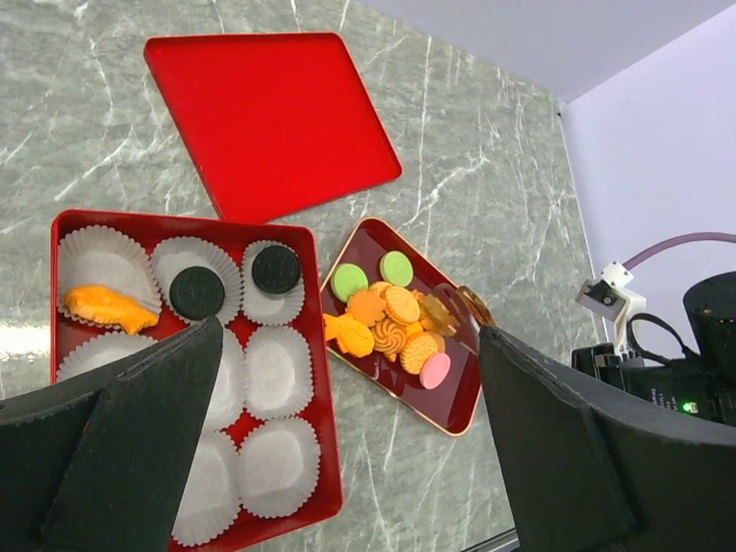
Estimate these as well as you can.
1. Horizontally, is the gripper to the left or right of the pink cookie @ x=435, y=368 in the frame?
left
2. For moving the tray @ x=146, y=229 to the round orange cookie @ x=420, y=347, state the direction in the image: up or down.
down
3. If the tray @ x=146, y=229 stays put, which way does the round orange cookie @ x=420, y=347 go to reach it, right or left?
left
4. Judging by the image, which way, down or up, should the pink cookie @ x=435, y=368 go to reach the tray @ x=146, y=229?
up
